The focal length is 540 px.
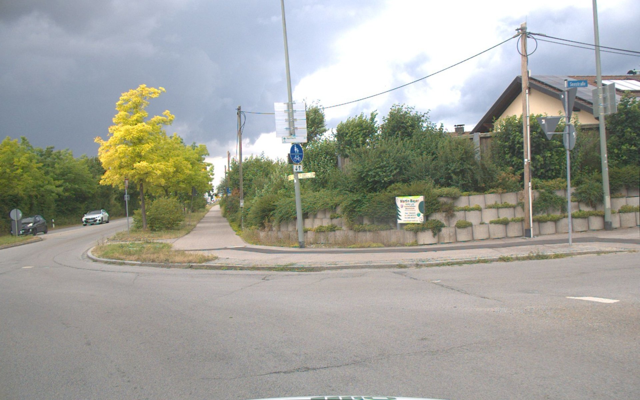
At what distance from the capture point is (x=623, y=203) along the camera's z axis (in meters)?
15.3

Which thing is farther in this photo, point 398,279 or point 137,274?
point 137,274

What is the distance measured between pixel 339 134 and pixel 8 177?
38.1m

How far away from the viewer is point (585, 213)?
592 inches

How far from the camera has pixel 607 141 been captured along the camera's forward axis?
15.0 metres

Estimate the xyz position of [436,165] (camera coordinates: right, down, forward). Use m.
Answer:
(3.36, -0.89, 16.29)

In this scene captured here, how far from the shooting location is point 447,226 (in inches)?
577

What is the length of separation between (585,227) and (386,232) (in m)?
5.54

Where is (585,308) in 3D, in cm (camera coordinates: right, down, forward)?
(323, 132, 668)

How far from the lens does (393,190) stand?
15680mm

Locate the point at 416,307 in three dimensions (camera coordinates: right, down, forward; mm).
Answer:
(1226, 1425, 7234)

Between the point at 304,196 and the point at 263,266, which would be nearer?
the point at 263,266

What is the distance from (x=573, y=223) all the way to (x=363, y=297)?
6942 mm

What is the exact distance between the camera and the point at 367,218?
16559 millimetres

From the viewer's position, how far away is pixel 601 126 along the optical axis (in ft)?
55.7

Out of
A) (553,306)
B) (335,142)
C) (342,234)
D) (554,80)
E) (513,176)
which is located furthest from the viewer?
(554,80)

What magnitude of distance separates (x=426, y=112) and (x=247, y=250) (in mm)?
7382

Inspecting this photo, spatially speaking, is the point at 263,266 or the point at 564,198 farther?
the point at 564,198

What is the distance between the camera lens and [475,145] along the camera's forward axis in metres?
15.3

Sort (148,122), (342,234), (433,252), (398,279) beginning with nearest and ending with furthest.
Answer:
(398,279)
(433,252)
(342,234)
(148,122)

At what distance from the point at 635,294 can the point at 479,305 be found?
2164 millimetres

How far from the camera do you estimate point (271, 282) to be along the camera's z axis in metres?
10.3

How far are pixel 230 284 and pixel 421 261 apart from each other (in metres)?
4.20
